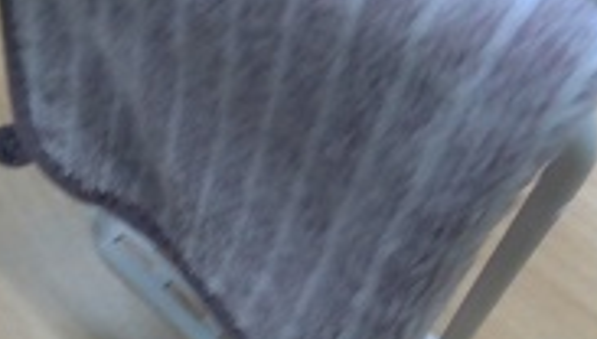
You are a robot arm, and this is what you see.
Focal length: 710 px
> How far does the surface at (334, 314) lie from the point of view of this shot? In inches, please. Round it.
6 in
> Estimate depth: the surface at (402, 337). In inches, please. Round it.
6 in
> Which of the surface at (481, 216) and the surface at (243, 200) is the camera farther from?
The surface at (243, 200)
